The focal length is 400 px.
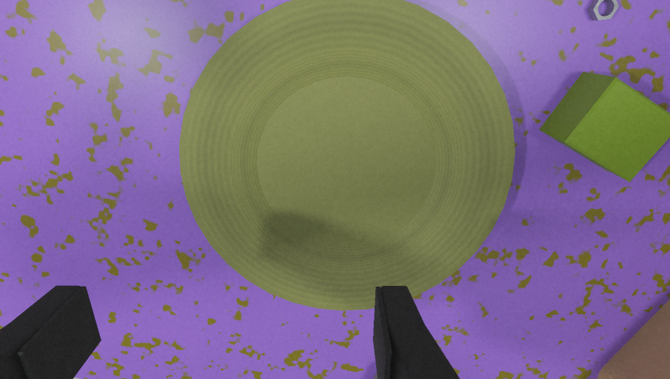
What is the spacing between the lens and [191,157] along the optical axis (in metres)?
0.194

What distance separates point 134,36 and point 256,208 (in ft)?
0.329

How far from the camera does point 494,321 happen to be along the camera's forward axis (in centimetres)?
24.7

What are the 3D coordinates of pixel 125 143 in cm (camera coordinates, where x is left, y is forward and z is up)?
(10.9, 20.7, 2.4)

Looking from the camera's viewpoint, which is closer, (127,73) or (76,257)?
(127,73)

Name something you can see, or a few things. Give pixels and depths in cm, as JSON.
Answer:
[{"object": "plate", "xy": [346, 151], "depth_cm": 20.3}, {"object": "block", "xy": [609, 124], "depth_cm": 17.4}, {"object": "nut", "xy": [608, 12], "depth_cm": 17.9}]

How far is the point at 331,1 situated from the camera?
168 mm

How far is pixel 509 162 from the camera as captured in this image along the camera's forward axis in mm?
194

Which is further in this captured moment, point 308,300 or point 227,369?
point 227,369

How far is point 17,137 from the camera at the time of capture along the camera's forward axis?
20.6 cm

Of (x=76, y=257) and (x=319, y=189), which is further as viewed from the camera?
(x=76, y=257)

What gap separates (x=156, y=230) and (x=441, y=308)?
0.572 ft

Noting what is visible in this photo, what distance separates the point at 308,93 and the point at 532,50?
0.108 m

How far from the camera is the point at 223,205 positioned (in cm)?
20.7

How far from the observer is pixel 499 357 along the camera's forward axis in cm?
25.8

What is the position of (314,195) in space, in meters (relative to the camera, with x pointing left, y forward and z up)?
(0.011, 0.212, -0.003)

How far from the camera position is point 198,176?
19.9 cm

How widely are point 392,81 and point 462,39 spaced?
0.116 ft
